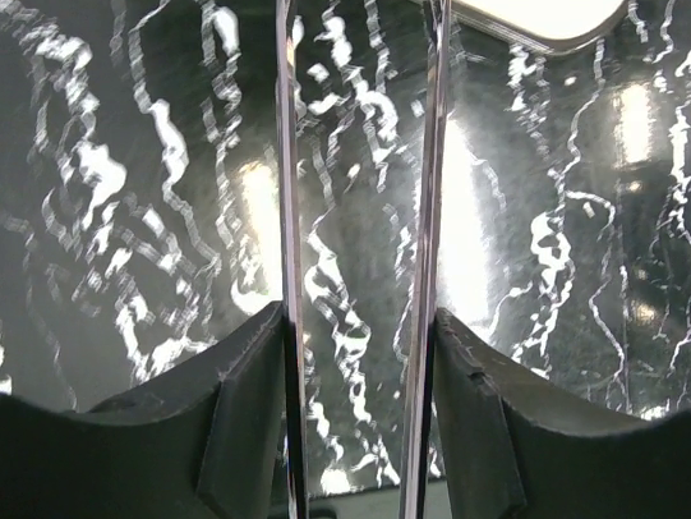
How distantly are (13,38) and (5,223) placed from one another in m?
0.125

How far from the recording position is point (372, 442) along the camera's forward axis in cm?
40.4

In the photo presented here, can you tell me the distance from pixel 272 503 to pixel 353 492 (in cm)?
6.8

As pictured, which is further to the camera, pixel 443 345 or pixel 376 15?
pixel 376 15

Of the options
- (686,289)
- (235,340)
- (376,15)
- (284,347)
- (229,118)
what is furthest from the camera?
(686,289)

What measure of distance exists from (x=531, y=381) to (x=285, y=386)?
69mm

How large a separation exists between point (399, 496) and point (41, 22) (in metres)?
0.433

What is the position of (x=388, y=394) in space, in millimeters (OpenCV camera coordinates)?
(34, 105, 391)

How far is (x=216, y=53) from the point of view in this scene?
1.060 ft

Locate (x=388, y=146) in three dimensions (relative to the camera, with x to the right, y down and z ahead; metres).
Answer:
(0.030, -0.077, 0.336)

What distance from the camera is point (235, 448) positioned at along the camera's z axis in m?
0.085

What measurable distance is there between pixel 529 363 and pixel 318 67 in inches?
10.48

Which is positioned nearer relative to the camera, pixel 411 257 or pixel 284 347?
pixel 284 347

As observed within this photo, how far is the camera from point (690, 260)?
350mm

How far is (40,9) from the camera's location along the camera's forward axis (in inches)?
12.58

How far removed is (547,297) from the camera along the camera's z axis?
363mm

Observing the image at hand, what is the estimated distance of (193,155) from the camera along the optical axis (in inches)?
13.48

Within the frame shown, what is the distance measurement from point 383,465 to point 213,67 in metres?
0.328

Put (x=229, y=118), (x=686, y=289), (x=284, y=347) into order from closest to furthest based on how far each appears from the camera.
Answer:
(x=284, y=347), (x=229, y=118), (x=686, y=289)

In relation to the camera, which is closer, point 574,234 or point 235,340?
point 235,340

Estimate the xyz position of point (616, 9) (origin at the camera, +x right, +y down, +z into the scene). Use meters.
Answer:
(0.165, -0.152, 0.291)

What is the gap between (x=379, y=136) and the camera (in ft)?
1.097

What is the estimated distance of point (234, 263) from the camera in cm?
36.4
